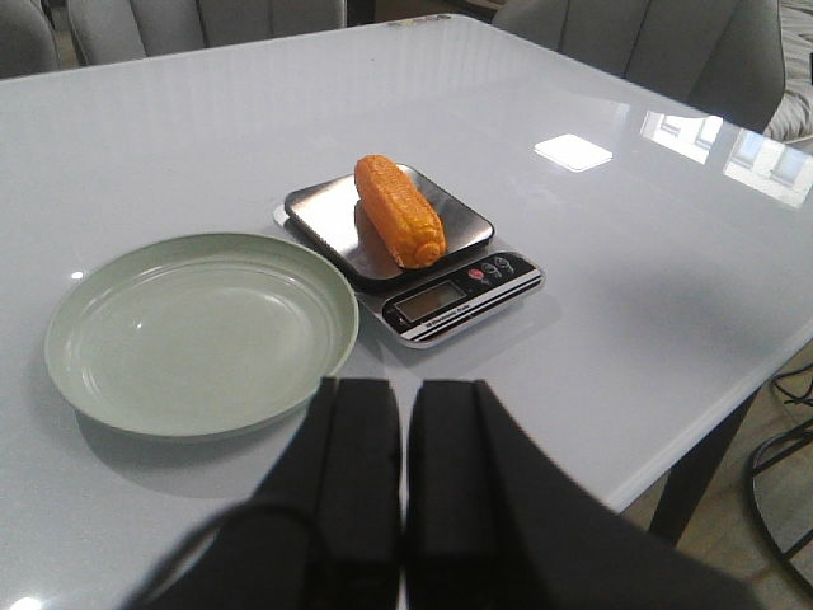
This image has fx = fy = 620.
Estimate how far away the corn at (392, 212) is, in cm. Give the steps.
True span ≈ 4.3 cm
Edge pixels: (374, 224), (422, 195)
Span in pixels = √((422 − 374)² + (224 − 195)²) = 56 px
Depth = focal length × true span ÷ span in pixels = 620 × 4.3 ÷ 56 = 47.6 cm
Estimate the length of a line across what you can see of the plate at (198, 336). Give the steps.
True span ≈ 19.2 cm
Edge pixels: (47, 336), (356, 336)
Span in pixels = 356 − 47 = 309 px
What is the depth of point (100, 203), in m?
0.569
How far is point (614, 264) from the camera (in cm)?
55.8
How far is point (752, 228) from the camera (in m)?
0.629
